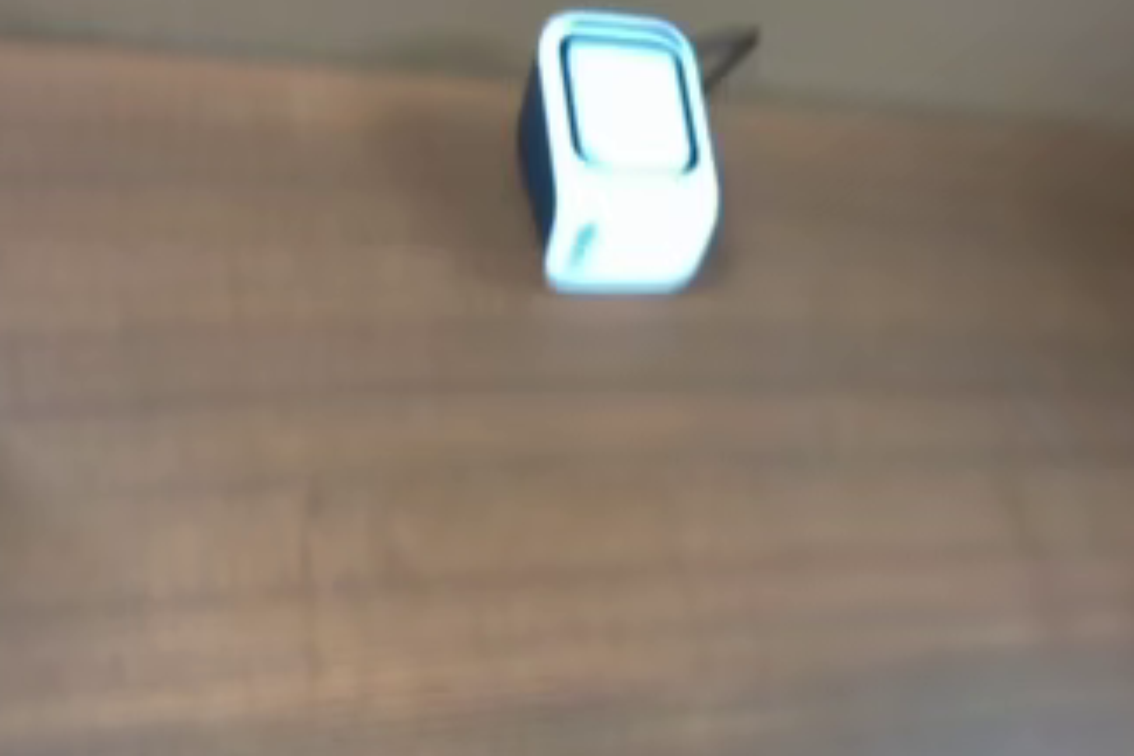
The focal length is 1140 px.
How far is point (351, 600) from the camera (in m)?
0.482
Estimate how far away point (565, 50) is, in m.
0.582
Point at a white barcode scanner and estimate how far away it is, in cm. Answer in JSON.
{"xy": [614, 134], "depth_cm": 57.8}
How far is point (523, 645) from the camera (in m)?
0.490
